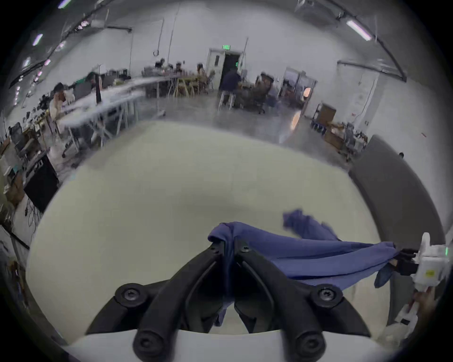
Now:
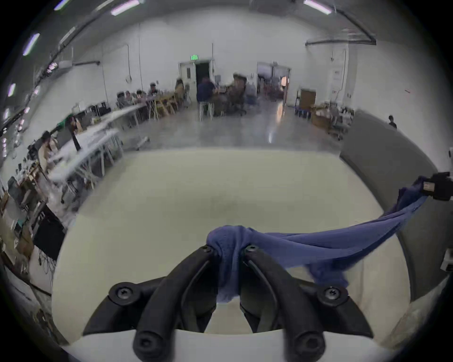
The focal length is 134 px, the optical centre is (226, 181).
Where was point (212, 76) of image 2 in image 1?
[239, 69]
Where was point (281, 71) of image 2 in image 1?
[306, 81]
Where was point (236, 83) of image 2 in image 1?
[262, 81]
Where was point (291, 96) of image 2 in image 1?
[311, 108]
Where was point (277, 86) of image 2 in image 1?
[299, 95]
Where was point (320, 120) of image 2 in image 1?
[334, 138]
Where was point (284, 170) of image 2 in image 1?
[299, 169]
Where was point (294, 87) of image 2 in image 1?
[316, 100]
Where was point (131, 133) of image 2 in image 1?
[149, 103]
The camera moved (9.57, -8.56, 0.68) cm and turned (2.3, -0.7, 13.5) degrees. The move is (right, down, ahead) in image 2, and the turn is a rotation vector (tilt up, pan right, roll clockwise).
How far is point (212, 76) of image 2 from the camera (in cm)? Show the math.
Match in image 1: (239, 69)
Lens distortion: too large to triangulate
Depth by eye ≈ 472.9 cm
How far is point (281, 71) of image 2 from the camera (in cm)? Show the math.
Match in image 1: (306, 81)
Lens distortion: too large to triangulate
Depth by eye ≈ 463.8 cm
